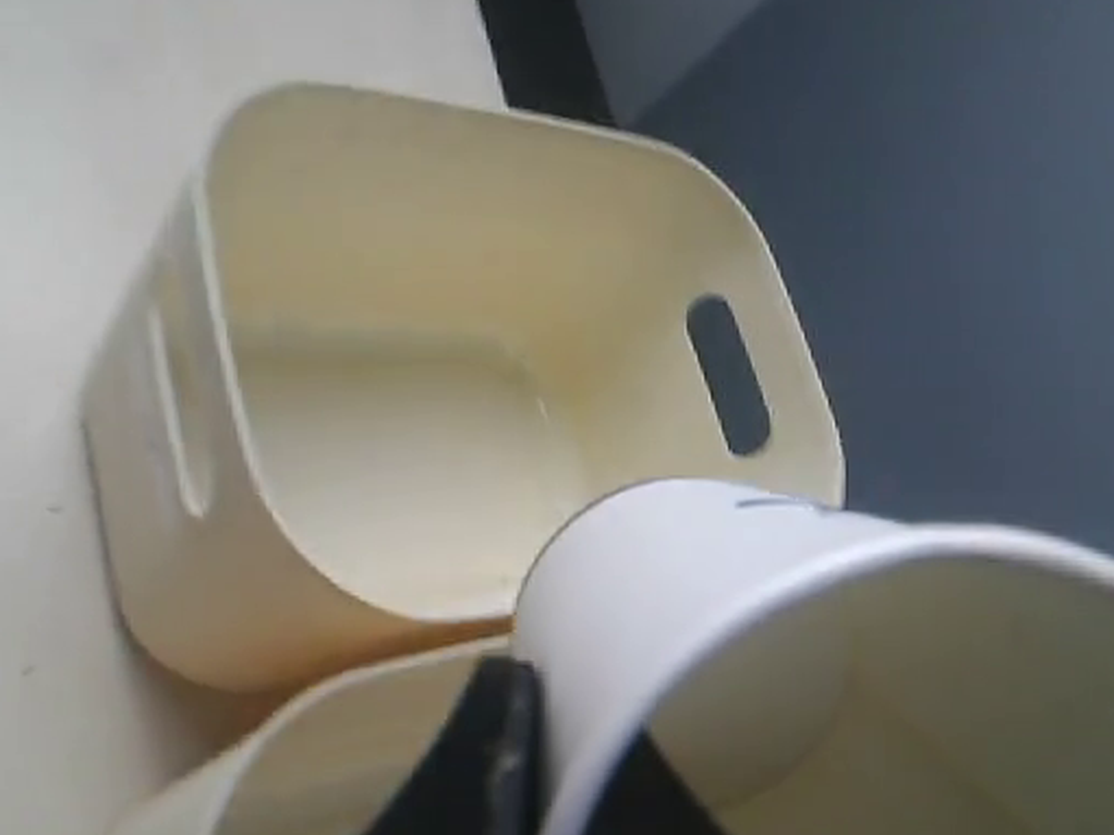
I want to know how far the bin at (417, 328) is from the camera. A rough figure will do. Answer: 48 cm
